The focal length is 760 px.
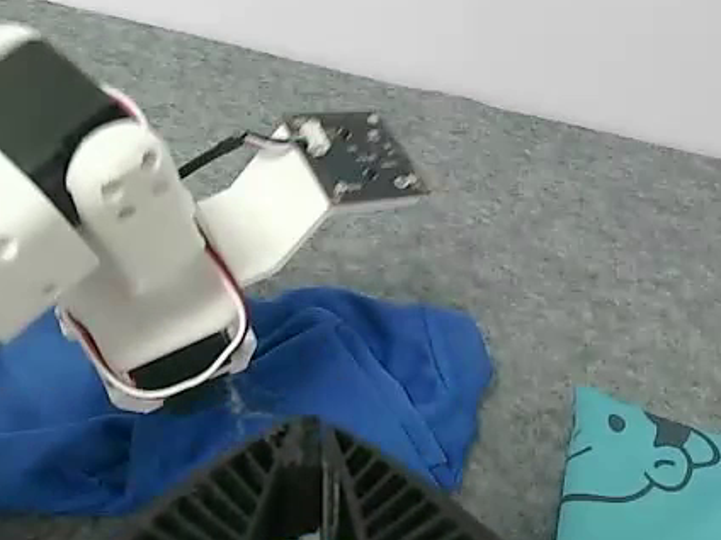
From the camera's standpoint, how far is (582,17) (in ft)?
1.687

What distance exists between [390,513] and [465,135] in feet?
1.502

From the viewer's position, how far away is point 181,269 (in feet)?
0.720

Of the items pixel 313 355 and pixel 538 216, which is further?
pixel 538 216

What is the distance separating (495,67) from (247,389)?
31.7cm

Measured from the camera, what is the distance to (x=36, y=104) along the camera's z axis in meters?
0.175

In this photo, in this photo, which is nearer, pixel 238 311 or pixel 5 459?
pixel 238 311

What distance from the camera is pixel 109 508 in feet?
1.021

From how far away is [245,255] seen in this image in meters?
0.240

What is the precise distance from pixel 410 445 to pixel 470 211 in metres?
0.187

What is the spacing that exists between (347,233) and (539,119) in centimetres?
20.5

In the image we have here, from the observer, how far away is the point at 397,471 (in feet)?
0.367

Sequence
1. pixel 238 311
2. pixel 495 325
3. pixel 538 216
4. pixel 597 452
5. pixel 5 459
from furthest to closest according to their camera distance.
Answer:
pixel 538 216 → pixel 495 325 → pixel 597 452 → pixel 5 459 → pixel 238 311

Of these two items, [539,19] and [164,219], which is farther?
[539,19]

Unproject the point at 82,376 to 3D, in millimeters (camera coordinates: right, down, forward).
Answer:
(-128, 49, 353)

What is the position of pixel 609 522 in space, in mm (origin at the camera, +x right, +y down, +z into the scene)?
(110, 112, 334)

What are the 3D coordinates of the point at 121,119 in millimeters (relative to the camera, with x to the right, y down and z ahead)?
(-55, -35, 180)

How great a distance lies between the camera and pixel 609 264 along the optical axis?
0.482 metres

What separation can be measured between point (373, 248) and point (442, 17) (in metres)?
0.181

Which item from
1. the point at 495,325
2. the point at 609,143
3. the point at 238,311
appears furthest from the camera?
the point at 609,143

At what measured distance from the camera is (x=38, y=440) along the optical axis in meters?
0.319

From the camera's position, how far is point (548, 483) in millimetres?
369

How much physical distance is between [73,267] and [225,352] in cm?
6.5
